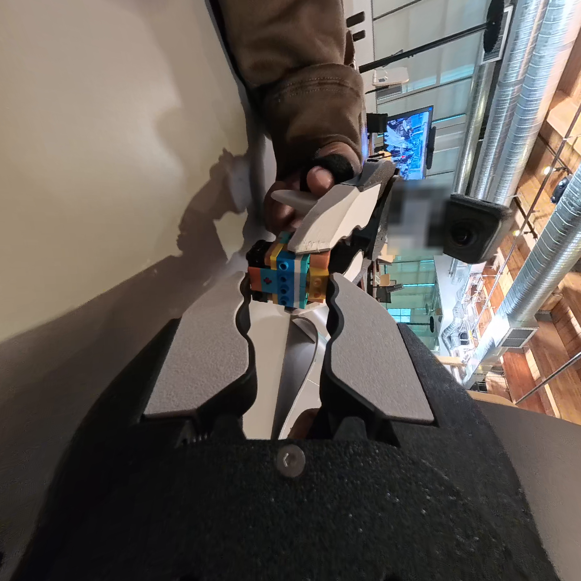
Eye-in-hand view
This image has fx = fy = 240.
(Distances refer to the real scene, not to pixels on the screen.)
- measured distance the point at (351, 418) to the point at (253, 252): 9.6 cm
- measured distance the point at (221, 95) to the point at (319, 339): 25.5 cm
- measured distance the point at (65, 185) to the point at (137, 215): 3.1 cm
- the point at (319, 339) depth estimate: 29.7 cm
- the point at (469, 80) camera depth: 464.1 cm
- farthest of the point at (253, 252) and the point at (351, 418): the point at (253, 252)
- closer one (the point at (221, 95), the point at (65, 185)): the point at (65, 185)
